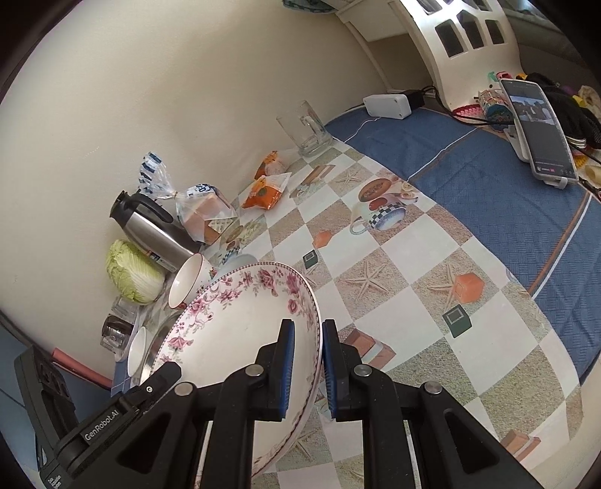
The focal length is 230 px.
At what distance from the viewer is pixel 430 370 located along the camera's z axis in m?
0.15

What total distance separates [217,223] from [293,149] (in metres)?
0.26

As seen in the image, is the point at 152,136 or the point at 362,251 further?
the point at 152,136

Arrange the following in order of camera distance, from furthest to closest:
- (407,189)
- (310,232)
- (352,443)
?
1. (310,232)
2. (407,189)
3. (352,443)

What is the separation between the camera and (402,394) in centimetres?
6.8

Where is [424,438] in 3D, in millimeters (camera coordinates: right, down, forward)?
(37, 54, 50)

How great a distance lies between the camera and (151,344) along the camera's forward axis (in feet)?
1.12

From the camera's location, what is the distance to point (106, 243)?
1.901 feet

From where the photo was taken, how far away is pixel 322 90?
1.580 ft

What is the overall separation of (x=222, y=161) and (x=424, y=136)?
496 mm

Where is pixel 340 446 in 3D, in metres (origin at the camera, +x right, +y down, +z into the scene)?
(0.031, 0.155, 0.152)

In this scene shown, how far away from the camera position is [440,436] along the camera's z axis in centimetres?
4.2

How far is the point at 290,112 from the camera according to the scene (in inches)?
16.60

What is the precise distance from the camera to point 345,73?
45.3cm

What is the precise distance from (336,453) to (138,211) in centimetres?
62.5

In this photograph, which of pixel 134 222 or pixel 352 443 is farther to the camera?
pixel 134 222

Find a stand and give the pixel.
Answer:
(517, 144)

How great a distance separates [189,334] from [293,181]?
1.205 feet
